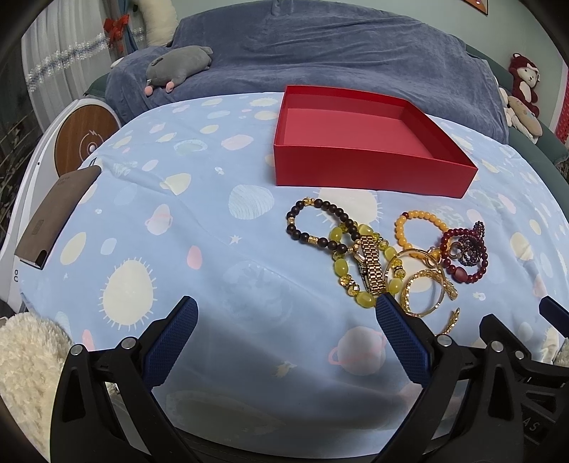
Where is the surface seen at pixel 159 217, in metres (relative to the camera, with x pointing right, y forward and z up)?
(-0.130, 0.202, 0.015)

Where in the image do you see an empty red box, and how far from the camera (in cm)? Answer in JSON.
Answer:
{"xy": [370, 167], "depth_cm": 19.8}

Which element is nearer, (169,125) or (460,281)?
(460,281)

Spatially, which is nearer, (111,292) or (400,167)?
(111,292)

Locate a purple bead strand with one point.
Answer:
[473, 246]

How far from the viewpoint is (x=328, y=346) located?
0.13 metres

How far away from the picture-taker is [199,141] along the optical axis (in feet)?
0.99

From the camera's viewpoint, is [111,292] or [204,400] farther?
[111,292]

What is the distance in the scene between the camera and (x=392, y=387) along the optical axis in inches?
4.08

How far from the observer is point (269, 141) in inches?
11.39

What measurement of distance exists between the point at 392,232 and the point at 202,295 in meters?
0.17

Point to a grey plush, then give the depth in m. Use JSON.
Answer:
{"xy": [178, 68], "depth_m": 0.775}

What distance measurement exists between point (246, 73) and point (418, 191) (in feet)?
3.23

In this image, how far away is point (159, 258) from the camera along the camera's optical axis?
171 mm

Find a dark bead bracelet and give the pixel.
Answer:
(313, 224)

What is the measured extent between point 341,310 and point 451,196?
0.21 meters

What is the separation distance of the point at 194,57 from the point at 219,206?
3.936 ft

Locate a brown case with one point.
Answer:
[57,221]

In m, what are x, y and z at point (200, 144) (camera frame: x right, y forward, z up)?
(-0.128, 0.296, 0.132)

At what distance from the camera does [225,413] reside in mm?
98

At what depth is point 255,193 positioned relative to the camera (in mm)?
220

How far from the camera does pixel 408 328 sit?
74 millimetres

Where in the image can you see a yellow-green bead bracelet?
(366, 299)
